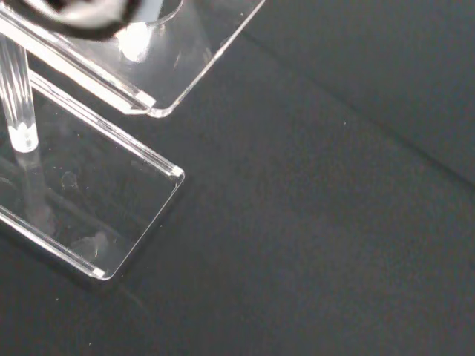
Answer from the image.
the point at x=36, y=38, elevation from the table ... 18cm
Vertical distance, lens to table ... 30cm
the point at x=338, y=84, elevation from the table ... 0cm
